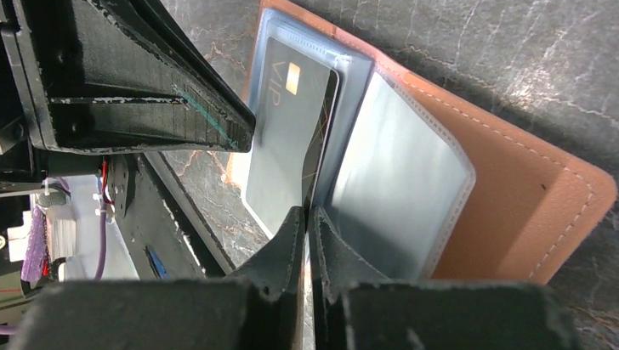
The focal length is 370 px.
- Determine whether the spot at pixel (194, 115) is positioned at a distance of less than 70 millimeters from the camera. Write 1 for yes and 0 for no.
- 0
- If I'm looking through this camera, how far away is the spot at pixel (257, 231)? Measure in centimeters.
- About 20.8 centimeters from the camera.
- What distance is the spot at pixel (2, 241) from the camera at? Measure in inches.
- Approximately 45.5 inches.
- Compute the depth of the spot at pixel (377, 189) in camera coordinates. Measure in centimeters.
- Close to 12.8 centimeters.
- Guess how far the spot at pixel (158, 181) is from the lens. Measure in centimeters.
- About 33.6 centimeters from the camera.
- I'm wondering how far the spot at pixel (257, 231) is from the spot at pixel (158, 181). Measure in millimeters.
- The distance is about 170 millimeters.
